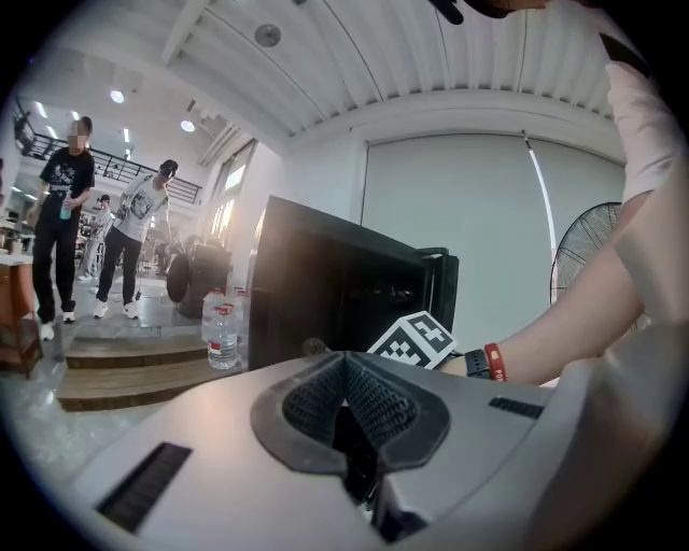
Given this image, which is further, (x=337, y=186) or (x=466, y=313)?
(x=337, y=186)

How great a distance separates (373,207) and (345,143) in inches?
36.75

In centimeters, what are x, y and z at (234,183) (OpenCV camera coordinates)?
(-344.4, -284.2, 421.7)

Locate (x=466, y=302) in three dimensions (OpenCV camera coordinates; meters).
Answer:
(1.053, 0.255, 1.190)

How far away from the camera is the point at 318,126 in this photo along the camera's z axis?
185.7 cm

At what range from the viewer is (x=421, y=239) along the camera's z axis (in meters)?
1.432

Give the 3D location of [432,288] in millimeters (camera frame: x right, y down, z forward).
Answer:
(219, 39, 372)

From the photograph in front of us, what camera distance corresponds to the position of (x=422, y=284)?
37.3 cm

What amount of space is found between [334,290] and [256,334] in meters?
0.414

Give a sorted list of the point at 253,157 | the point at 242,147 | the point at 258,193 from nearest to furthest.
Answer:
the point at 258,193
the point at 253,157
the point at 242,147

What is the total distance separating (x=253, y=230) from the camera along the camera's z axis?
240.9cm

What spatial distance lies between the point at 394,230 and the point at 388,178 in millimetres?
656

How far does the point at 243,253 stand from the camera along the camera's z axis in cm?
248.3

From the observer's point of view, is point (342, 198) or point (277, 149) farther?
point (277, 149)

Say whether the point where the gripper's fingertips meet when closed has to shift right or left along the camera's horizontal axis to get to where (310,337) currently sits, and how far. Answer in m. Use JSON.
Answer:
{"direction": "left", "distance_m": 0.122}

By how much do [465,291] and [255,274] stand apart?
154.8 centimetres

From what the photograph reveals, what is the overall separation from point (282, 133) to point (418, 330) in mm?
3058

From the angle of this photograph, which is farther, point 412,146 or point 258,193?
point 258,193

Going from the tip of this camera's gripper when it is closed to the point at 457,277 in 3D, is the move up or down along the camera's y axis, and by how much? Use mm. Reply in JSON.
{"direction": "up", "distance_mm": 44}

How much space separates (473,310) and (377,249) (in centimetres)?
140.5

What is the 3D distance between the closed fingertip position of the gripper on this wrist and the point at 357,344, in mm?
458

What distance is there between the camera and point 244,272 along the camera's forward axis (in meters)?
2.381

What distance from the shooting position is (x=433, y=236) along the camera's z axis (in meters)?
1.382

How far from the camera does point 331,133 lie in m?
1.853

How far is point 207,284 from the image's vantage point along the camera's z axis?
1748mm

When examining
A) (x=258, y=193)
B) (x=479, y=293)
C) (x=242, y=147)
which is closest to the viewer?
(x=479, y=293)

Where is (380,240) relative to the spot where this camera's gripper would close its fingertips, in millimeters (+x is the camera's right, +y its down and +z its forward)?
(59, -113, 178)
